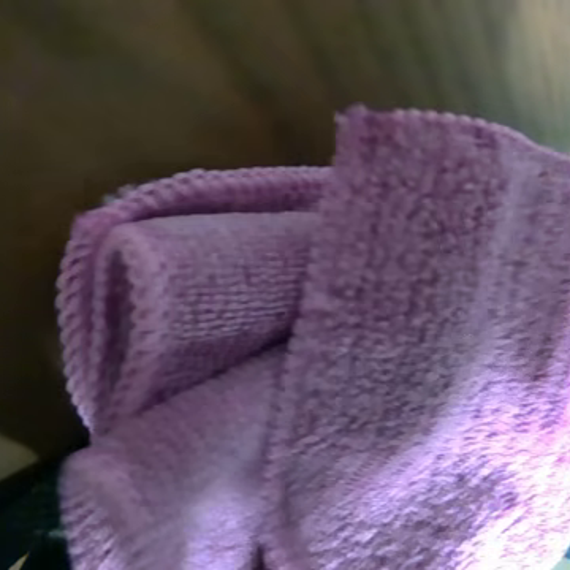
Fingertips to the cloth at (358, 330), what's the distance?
0.030 meters.
